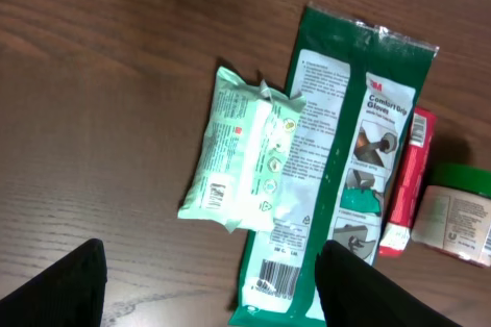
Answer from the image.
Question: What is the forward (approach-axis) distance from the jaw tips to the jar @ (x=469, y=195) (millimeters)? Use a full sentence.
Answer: The approach depth from the fingertips to the jar @ (x=469, y=195) is about 180 millimeters.

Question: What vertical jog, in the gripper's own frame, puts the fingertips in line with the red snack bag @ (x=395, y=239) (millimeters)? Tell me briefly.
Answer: Move 168 millimeters down.

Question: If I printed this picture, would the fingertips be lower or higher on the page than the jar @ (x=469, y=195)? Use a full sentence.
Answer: In the picture, the fingertips appear lower than the jar @ (x=469, y=195).

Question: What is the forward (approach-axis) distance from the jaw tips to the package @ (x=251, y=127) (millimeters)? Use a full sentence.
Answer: The approach depth from the fingertips to the package @ (x=251, y=127) is about 184 millimeters.

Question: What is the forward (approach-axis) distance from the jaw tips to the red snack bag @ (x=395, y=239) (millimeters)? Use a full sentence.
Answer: The approach depth from the fingertips to the red snack bag @ (x=395, y=239) is about 192 millimeters.

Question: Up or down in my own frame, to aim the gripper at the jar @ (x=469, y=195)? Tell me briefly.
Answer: The gripper should go down.

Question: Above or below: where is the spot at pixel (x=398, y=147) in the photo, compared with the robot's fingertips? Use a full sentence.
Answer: In the photo, the spot at pixel (x=398, y=147) is above the robot's fingertips.

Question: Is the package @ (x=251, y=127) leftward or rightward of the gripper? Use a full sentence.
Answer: The lateral correction needed for the package @ (x=251, y=127) is to the right.

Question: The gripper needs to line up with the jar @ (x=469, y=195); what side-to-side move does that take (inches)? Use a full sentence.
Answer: The TCP must translate sideways to align with the jar @ (x=469, y=195), by 9.3 inches right.

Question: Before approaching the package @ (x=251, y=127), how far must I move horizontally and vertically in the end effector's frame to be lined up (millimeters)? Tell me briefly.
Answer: You'd move 35 millimeters right and 41 millimeters down.

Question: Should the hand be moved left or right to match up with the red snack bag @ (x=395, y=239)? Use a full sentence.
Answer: Compared with the jaws, the red snack bag @ (x=395, y=239) is off to the right.

